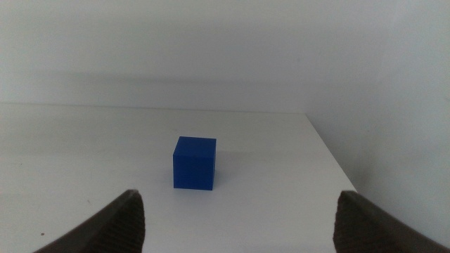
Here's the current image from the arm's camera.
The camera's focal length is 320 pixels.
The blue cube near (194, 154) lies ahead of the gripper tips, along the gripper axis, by 10.2 inches.
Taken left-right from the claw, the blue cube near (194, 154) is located 1.8 inches left.
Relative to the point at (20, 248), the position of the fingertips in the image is higher.
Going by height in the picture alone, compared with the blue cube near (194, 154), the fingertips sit lower.
